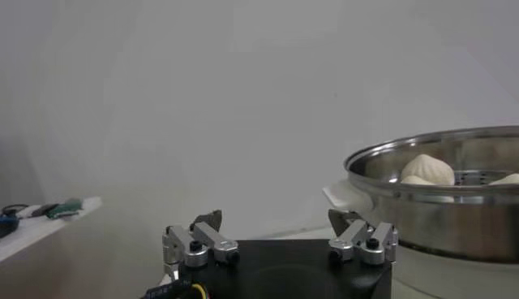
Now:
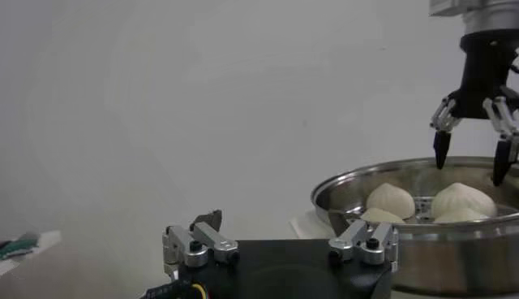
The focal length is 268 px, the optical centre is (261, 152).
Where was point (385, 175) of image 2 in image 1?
[424, 147]
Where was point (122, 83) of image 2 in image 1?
[155, 54]
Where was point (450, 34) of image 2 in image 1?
out of view
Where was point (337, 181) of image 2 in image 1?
[372, 152]
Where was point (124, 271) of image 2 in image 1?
[158, 236]
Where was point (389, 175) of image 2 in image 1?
[428, 147]
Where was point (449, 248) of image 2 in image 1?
[499, 211]
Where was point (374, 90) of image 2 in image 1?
[413, 59]
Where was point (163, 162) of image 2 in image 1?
[194, 132]
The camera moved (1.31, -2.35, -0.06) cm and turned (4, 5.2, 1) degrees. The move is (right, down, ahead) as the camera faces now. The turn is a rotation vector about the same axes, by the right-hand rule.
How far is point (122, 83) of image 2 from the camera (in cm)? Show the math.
Same point in image 1: (155, 54)
Lens distortion: small
Without the rotation = (155, 54) rotated by (-4, -5.2, -1) degrees = (127, 73)
Disparity in y = 73 - 83 = -10 px
Pixels from centre = 73 - 152 = -79 px
Depth = (focal length × move down - pixels from centre × move ahead) / disparity = (268 × (-2.35) - (-79) × (-0.06)) / (-10) = (-629.8 - 4.74) / (-10) = -634.54 / (-10) = 63.5 cm
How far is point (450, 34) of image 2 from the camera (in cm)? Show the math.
Same point in image 1: out of view, so can't triangulate
Depth ≈ 65.4 cm
